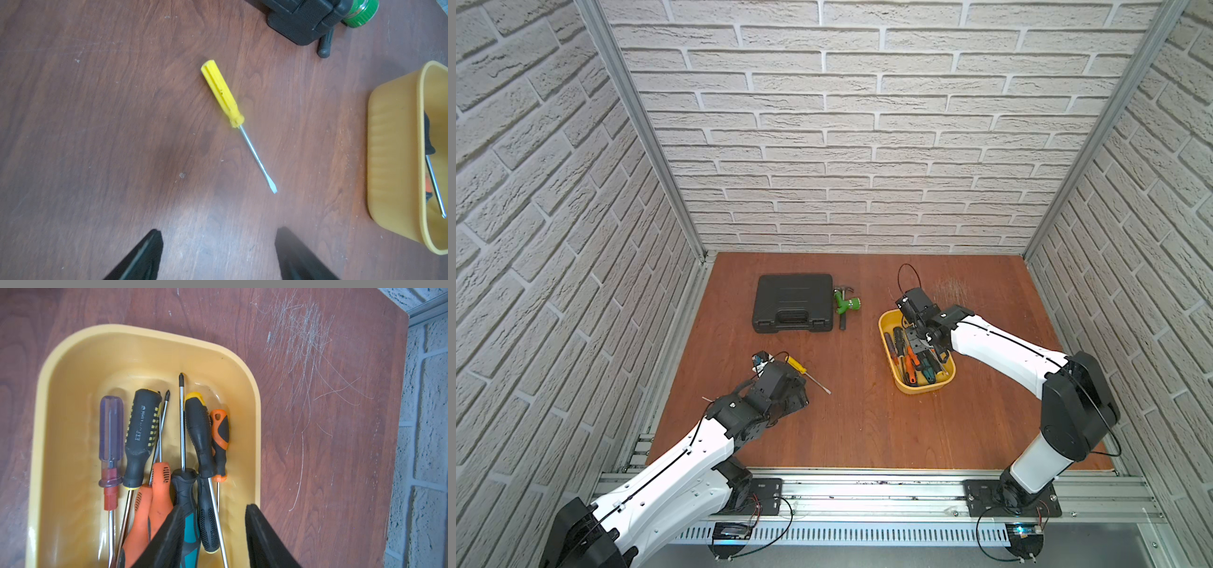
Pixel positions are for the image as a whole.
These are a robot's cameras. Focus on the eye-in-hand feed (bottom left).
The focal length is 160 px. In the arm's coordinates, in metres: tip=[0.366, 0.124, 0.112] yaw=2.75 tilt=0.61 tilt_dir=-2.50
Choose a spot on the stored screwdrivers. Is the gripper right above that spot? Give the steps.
Stored screwdrivers: at (143, 433)
Going straight down, the gripper lands at: (193, 481)
Error right in the image: about -0.049 m
Error up in the image: about 0.046 m
Image right, in the arm's axes = (cos(yaw), sin(yaw)) = (cos(2.75), sin(2.75)) = (-0.924, 0.382)
Image up, in the arm's axes = (-sin(yaw), cos(yaw)) = (-0.382, -0.924)
Move = error right * image right + error up * image up = -0.049 * (-0.924, 0.382) + 0.046 * (-0.382, -0.924) = (0.028, -0.061) m
New position = tip + move = (0.366, 0.124) + (0.028, -0.061) = (0.394, 0.063) m
Distance to move = sqrt(0.028^2 + (-0.061)^2) = 0.067 m
Lined up (within 0.02 m)? 0.067 >= 0.02, so no
